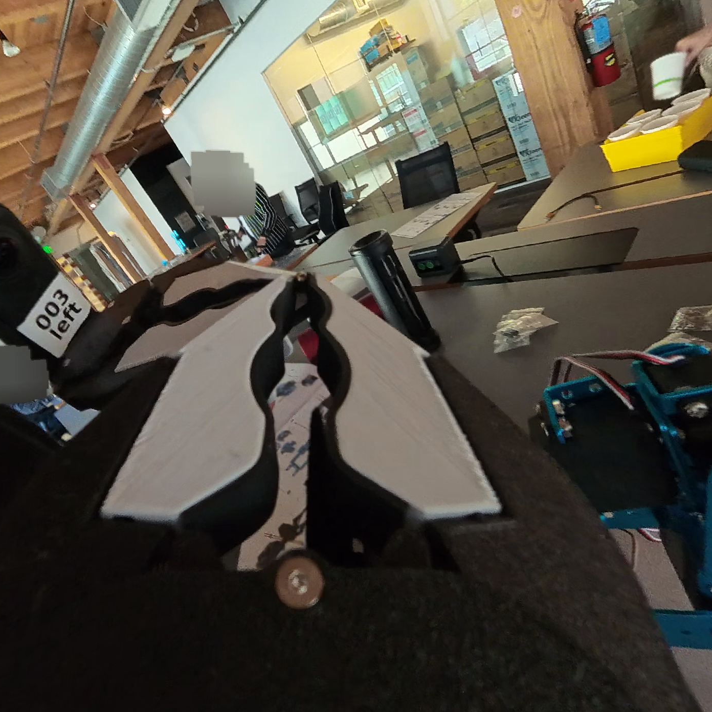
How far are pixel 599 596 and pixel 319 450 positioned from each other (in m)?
0.466

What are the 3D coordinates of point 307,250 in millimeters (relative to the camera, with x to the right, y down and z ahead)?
(-410, -864, 3253)

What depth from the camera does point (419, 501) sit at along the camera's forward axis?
0.069 meters

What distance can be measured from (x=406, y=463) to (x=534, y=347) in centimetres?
47.9

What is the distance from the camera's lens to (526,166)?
161.11 inches

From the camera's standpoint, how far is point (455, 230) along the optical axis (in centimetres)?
192.0

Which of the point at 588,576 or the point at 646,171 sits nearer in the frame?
the point at 588,576

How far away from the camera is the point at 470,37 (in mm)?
3606

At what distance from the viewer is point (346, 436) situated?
7.8cm

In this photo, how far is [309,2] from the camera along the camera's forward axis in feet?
12.971

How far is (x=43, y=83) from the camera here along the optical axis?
3411 mm

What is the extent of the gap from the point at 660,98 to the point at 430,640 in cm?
193.3

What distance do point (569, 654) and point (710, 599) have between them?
196 mm

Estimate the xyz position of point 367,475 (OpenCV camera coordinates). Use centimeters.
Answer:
(0.1, 2.0, 7.1)

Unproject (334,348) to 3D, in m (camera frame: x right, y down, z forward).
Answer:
(-0.006, -0.002, 0.099)

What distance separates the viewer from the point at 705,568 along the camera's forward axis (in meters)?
0.180

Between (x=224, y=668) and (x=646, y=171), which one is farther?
(x=646, y=171)

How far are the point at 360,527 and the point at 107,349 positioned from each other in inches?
6.61

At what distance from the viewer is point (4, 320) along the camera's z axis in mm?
177
